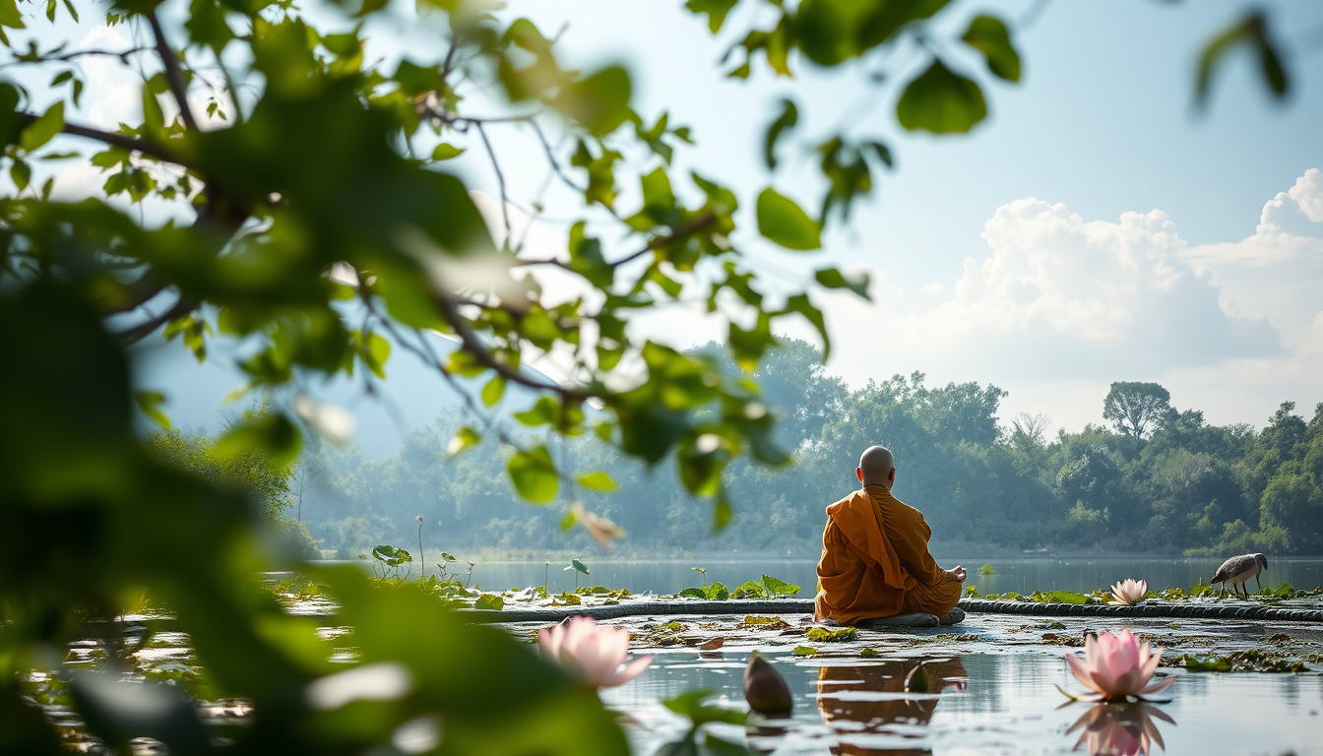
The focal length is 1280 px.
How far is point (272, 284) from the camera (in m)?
1.140
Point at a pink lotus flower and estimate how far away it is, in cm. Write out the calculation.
Location: (1117, 666)
Edge pixels: (1066, 657), (1175, 678)
Span in pixels = sqrt((1175 - 1066)^2 + (678 - 657)^2) = 111 px
True span ≈ 25.3 cm
Distance = focal length * true span / span in pixels = 1280 * 25.3 / 111 = 291.7 cm
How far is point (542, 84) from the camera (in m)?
1.344
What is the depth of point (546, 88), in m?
1.349
